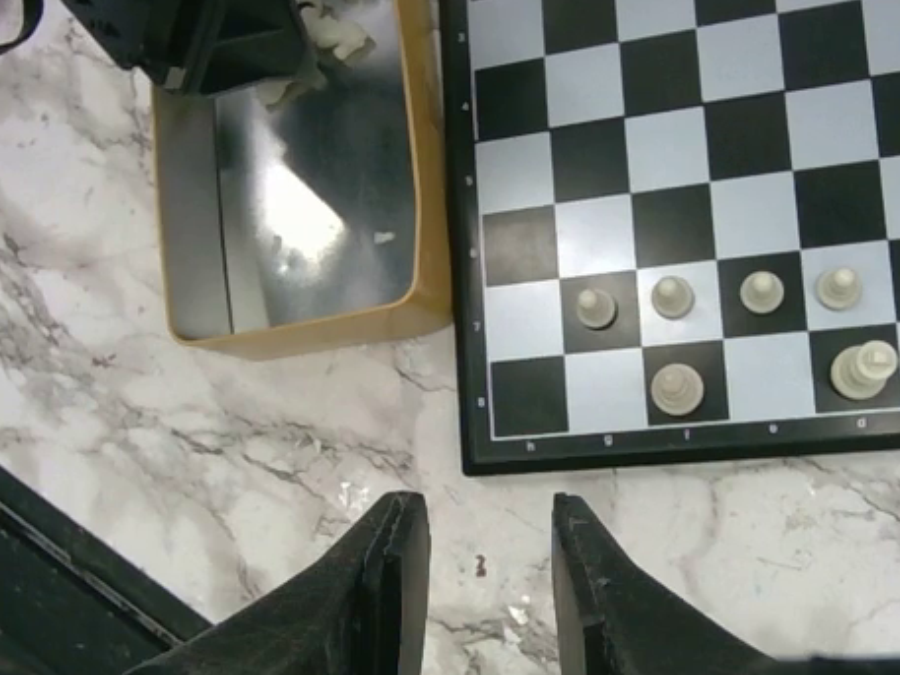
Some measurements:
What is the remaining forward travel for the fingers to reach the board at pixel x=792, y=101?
~22.1 centimetres
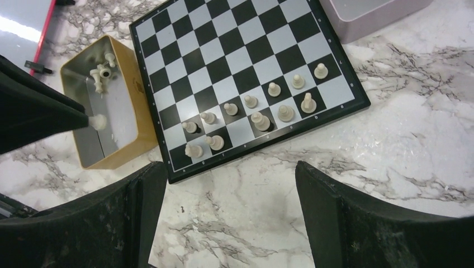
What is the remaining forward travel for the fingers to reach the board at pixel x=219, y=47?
~23.9 centimetres
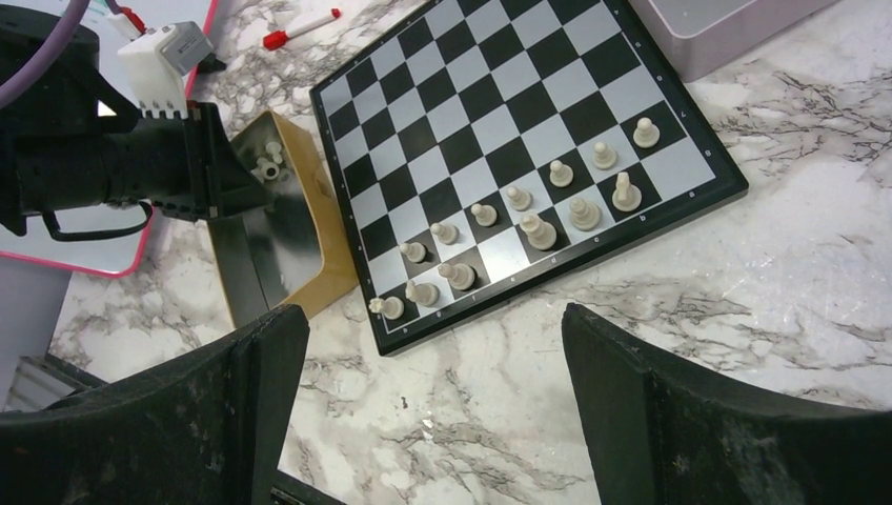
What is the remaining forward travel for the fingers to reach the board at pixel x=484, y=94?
~25.2 centimetres
